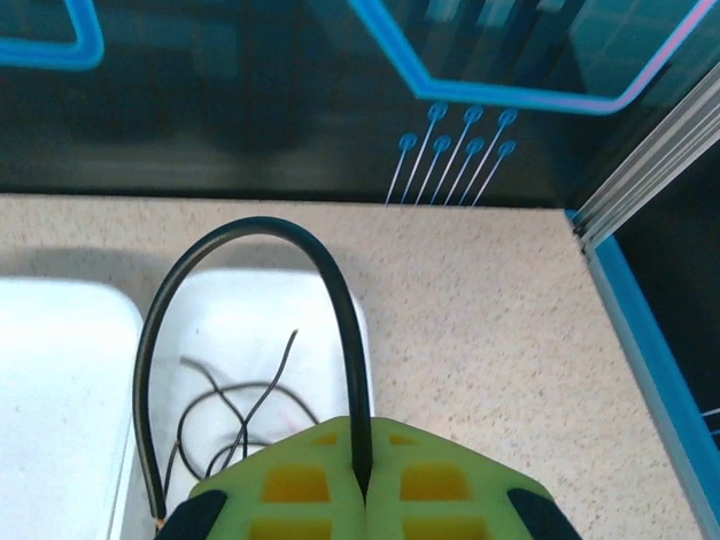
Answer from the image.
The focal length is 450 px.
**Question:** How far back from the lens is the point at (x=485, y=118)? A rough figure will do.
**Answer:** Roughly 44 centimetres.

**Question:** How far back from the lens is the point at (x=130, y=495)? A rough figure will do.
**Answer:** Roughly 27 centimetres.

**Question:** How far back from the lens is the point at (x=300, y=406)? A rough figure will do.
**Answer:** Roughly 38 centimetres.

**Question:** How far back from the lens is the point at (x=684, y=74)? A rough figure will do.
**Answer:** Roughly 42 centimetres.

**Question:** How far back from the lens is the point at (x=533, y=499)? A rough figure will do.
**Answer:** Roughly 6 centimetres.

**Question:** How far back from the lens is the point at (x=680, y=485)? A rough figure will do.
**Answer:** Roughly 41 centimetres.

